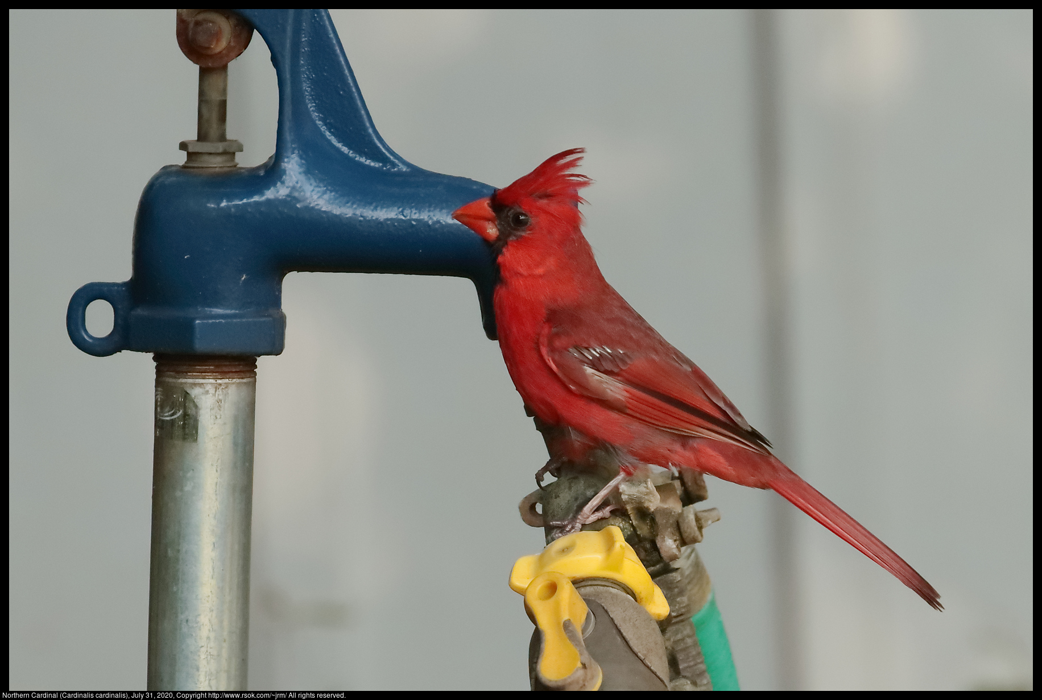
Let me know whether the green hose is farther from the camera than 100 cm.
no
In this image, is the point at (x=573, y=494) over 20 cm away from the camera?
yes
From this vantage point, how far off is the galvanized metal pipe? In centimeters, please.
50.7 cm
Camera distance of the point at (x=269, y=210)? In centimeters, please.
51.2 cm
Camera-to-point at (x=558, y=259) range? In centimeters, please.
55.8 cm
